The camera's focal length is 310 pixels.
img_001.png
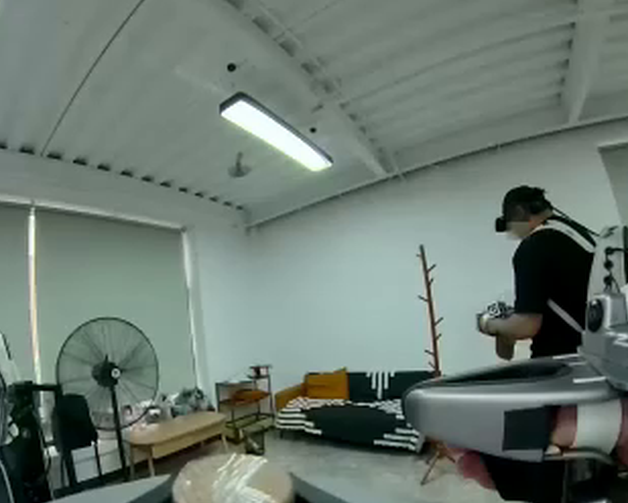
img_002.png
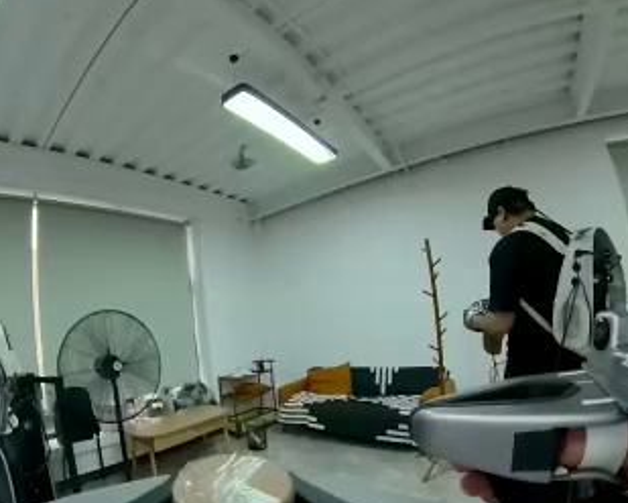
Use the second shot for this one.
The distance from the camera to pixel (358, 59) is 7 feet.
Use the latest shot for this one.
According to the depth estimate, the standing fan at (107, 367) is 5 feet from the camera.
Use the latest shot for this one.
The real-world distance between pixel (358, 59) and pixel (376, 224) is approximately 6 feet.
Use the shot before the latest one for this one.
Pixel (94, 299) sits 8 feet from the camera.
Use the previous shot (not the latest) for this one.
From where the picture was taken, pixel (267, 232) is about 14 feet away.
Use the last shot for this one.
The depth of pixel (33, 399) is 4 feet.
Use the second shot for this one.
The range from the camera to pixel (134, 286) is 9 feet.
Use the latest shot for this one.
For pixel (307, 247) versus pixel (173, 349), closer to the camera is pixel (173, 349).
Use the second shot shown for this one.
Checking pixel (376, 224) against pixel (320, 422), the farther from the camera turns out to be pixel (376, 224).
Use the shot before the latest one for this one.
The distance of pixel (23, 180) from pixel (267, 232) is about 9 feet.
